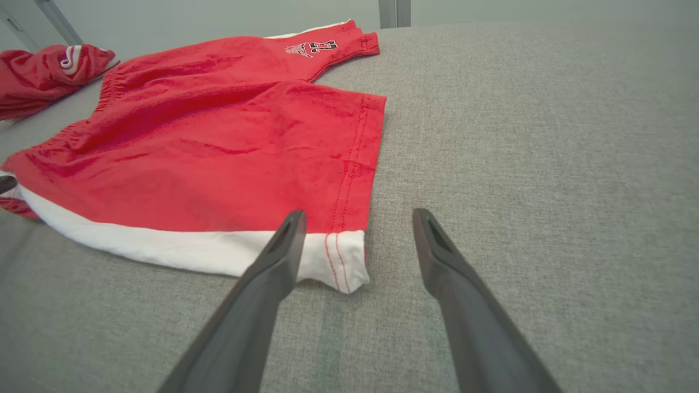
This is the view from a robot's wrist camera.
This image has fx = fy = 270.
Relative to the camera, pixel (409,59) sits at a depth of 9.8 in.
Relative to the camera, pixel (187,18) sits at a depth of 25.1 in.
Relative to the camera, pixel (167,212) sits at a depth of 6.5 in.
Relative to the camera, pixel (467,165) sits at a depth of 6.3 in.
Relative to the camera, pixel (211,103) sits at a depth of 8.9 in.
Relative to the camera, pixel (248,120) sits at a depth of 8.3 in.
